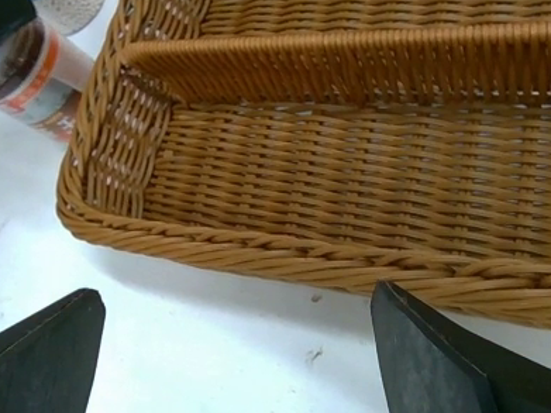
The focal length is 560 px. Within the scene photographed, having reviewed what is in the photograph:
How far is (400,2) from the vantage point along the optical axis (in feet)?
0.985

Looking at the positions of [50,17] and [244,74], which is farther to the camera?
[50,17]

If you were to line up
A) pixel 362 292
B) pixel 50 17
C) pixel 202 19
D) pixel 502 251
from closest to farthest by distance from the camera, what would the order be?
pixel 362 292
pixel 502 251
pixel 202 19
pixel 50 17

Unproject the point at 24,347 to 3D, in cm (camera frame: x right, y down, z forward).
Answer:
(-4.6, 2.6, 9.8)

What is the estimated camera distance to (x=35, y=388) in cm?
10.1

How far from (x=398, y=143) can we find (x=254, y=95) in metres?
0.083

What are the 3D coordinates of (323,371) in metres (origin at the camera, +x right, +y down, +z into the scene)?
(0.022, 0.075, 0.252)

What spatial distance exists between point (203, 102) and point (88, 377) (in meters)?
0.221

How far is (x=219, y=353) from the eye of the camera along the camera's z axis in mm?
277

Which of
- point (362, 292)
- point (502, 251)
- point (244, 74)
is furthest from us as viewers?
point (244, 74)

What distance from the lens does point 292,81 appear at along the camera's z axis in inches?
10.99

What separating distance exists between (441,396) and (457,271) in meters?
0.098

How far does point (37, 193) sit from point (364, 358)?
259mm

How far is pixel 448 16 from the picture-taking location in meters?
0.284

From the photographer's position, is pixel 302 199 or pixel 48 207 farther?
pixel 48 207

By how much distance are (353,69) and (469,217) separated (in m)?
0.084

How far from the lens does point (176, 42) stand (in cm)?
27.5

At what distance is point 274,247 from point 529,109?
0.429ft

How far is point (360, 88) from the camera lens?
0.881 ft

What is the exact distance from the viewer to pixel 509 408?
0.070 m

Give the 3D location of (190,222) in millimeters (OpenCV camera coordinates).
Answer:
(-47, 9, 304)

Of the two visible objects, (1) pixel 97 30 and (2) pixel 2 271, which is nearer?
(2) pixel 2 271

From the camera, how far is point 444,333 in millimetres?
104
